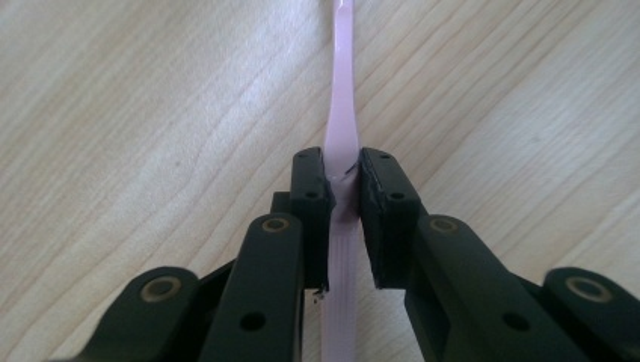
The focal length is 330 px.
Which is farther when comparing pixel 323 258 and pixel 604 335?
pixel 323 258

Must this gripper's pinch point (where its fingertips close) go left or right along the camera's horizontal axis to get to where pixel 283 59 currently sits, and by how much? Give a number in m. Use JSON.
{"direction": "left", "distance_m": 0.024}

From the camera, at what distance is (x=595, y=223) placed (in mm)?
140

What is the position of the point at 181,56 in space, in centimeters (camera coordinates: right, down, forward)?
(-5.3, -4.7, 12.4)

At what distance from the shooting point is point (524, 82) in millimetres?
130

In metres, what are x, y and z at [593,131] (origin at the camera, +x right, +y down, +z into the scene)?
(0.113, -0.020, 0.134)

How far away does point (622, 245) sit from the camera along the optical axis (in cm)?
14.1

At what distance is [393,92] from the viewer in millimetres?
129

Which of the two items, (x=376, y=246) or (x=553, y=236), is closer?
(x=376, y=246)

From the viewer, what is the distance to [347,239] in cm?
11.0

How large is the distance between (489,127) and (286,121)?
0.270ft

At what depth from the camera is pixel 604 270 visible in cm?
14.3

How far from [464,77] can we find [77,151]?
6.11 inches

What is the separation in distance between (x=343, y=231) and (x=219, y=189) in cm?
5.6

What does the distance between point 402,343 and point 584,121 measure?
0.121 m

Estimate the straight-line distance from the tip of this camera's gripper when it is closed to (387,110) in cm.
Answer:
3.9

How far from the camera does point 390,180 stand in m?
0.089

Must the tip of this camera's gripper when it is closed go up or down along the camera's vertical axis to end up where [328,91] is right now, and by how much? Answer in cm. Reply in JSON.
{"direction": "up", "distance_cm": 3.7}

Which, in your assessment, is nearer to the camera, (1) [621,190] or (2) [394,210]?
(2) [394,210]

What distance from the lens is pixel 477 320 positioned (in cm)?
5.1

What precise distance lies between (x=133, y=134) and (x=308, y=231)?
89 millimetres

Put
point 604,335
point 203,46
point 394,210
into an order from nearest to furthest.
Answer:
point 604,335 → point 394,210 → point 203,46

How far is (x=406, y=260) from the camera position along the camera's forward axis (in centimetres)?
8.4

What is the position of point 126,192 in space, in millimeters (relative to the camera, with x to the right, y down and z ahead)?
(-78, 4, 132)

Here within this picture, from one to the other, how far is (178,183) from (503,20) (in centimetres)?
14.3

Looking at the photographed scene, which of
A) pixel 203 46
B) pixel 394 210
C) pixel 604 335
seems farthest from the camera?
pixel 203 46

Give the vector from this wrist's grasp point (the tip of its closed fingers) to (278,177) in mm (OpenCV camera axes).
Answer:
(-27, -4, 21)
